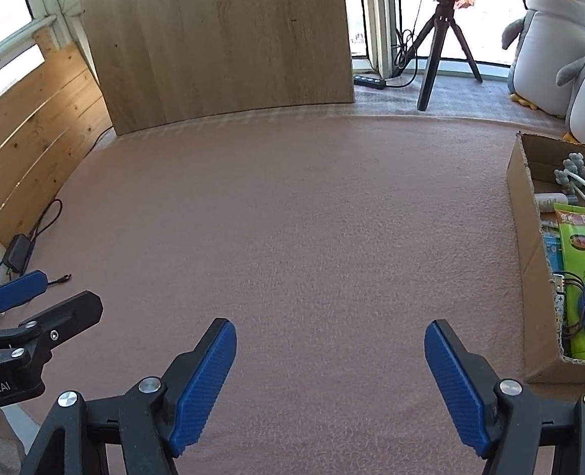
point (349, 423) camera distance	0.200 meters
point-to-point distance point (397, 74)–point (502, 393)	0.580 meters
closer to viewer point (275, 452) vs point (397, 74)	point (275, 452)
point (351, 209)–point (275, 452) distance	0.248 meters
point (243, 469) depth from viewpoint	0.192 meters
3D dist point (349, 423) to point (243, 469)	0.093 meters
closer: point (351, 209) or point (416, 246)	point (416, 246)
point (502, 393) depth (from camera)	0.060 meters
